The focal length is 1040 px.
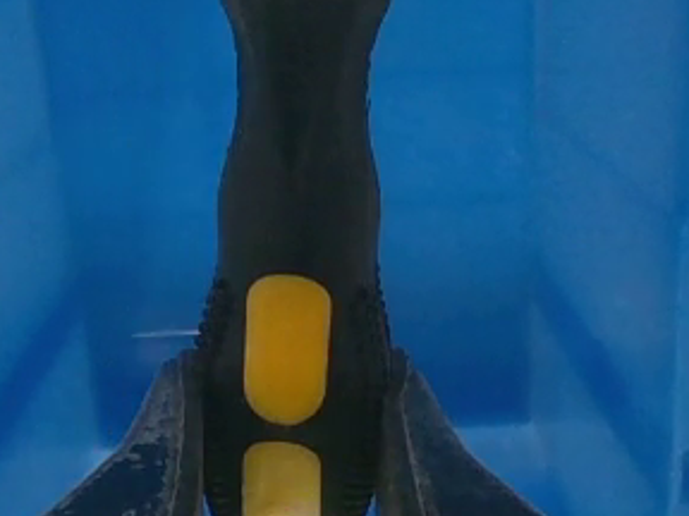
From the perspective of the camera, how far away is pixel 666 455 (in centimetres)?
18.7

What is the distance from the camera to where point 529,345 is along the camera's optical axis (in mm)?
272

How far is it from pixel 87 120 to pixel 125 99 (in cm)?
1.1

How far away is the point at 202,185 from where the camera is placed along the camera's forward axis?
0.263 metres

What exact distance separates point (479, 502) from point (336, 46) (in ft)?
0.179

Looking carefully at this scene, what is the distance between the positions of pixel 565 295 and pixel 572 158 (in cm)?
3.2

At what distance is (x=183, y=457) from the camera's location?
0.341 ft

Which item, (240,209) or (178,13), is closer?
(240,209)

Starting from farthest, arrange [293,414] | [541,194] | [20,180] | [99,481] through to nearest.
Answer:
[541,194]
[20,180]
[293,414]
[99,481]

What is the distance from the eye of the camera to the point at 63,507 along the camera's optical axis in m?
0.092

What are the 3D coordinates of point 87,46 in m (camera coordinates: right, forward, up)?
(-0.063, 0.250, 0.052)

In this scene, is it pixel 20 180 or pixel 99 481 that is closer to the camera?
pixel 99 481

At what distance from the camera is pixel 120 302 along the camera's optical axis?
0.272 m

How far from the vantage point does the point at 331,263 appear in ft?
0.408

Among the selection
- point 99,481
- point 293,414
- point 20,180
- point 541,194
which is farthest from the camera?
point 541,194

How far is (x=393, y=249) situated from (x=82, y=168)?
0.268ft

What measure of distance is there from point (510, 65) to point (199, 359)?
0.487ft

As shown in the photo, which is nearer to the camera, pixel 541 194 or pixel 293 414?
pixel 293 414

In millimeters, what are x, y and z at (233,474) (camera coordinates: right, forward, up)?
(-14, 127, -27)

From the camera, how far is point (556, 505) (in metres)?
0.253

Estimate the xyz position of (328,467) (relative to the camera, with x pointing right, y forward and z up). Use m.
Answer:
(-0.002, 0.126, -0.026)

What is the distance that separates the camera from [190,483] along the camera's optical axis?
3.91 inches
